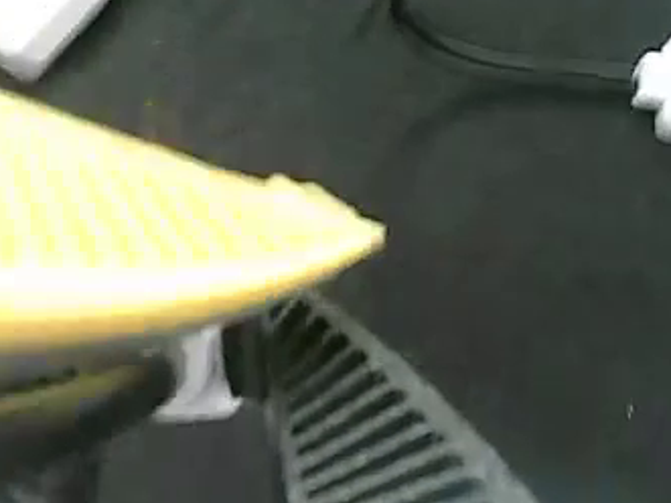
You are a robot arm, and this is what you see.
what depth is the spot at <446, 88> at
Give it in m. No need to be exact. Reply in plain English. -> Roughly 0.27 meters.
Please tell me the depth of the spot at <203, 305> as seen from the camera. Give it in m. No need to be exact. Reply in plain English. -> About 0.08 meters from the camera.
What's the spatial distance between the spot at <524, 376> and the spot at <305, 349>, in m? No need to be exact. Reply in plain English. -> Around 0.14 meters, point to point.
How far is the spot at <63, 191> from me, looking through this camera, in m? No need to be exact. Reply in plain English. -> The camera is 0.07 meters from the spot at <63, 191>.
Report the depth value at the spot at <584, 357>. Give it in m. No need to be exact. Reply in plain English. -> The depth is 0.25 meters.
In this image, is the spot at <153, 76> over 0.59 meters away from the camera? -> No.
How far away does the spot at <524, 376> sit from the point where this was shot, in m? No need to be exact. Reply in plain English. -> The depth is 0.25 meters.
